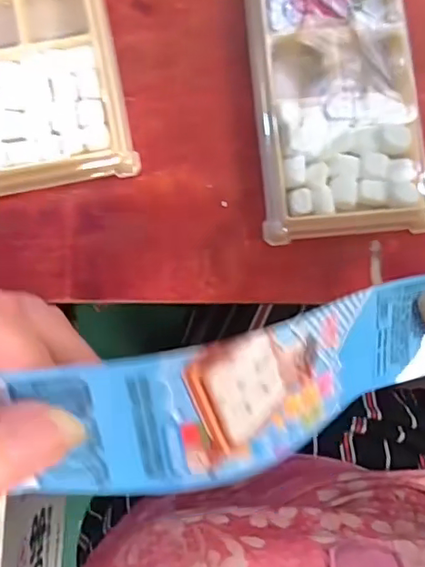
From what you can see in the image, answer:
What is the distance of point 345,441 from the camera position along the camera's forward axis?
348 mm

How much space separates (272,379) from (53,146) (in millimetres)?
167

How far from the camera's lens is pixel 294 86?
0.258m

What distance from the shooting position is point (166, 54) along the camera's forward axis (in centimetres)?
27.2

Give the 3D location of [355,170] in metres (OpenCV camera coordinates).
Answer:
(0.067, -0.053, 0.255)

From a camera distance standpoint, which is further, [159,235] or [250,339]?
[159,235]

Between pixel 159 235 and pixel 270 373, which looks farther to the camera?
pixel 159 235

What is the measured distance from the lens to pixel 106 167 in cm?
25.6

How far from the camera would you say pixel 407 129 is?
0.840 ft

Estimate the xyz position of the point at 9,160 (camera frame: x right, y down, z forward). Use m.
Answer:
(-0.094, -0.057, 0.254)

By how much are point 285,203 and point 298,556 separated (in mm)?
159

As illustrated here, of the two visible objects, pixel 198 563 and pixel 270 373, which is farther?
pixel 198 563

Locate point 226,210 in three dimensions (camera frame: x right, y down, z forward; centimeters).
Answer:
(0.7, -3.5, 26.2)

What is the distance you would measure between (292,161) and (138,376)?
0.150m

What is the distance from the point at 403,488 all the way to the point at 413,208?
0.550 feet

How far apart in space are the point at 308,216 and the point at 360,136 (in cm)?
4.6

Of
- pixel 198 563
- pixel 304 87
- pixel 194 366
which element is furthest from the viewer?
pixel 304 87

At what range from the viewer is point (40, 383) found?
14.5cm

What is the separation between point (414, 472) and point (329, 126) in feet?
0.711

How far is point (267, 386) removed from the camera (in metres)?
0.147

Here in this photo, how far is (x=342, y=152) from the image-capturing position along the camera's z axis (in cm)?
25.6

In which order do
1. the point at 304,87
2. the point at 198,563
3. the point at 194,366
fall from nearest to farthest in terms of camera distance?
the point at 194,366
the point at 198,563
the point at 304,87

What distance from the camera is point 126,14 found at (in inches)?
10.68
